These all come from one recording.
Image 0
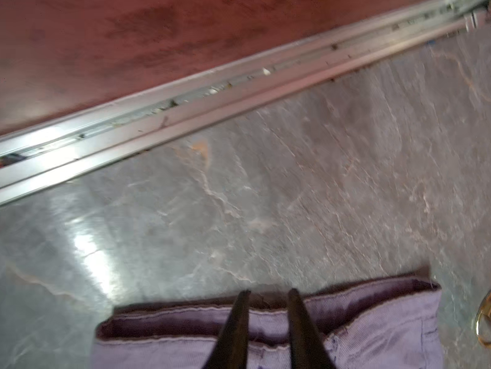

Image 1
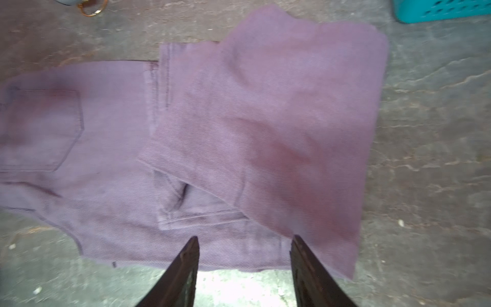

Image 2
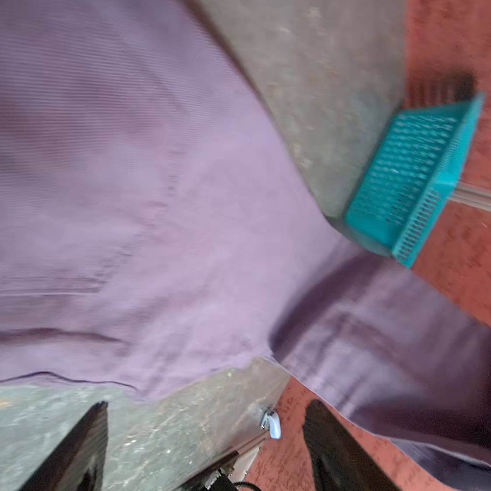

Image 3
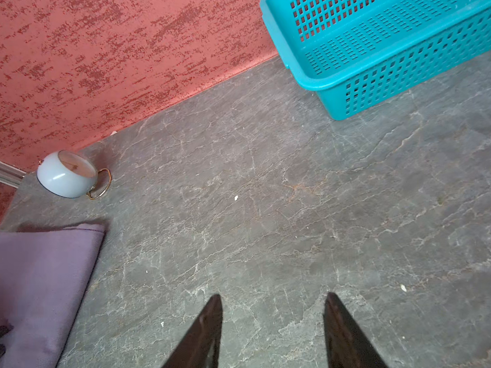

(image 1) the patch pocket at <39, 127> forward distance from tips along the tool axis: 20.8 cm
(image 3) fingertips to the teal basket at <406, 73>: 17.4 cm right; 6.9 cm up; 24.7 cm forward
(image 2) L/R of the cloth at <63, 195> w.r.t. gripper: left
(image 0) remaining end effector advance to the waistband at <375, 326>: 5.9 cm
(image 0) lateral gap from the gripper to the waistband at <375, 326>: 10.5 cm right
